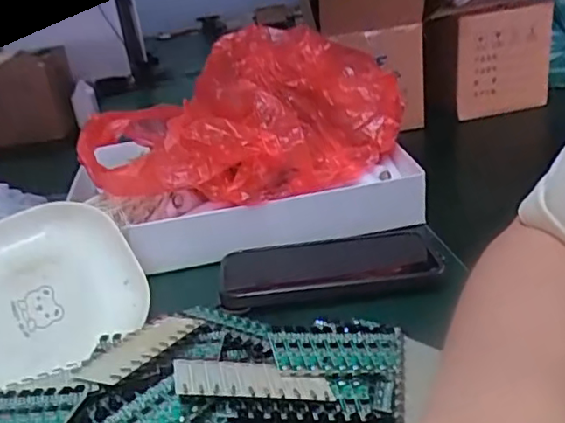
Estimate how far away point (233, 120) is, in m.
0.481
